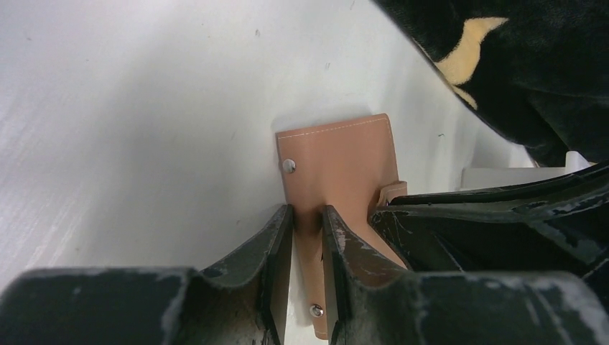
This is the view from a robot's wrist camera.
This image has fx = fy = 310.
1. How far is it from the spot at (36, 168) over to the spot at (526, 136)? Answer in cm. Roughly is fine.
39
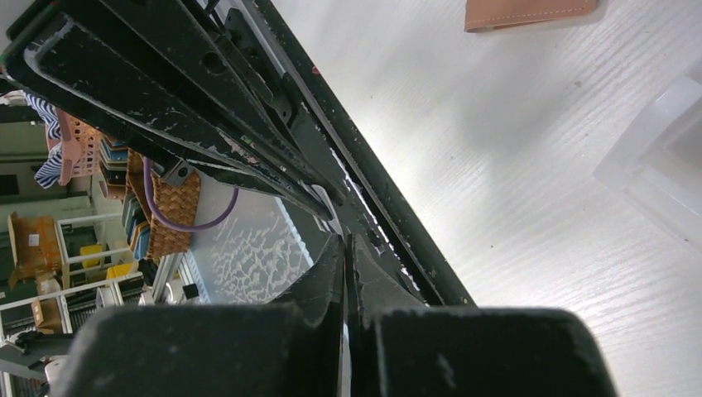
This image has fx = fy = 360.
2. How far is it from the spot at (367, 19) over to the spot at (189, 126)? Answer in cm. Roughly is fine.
24
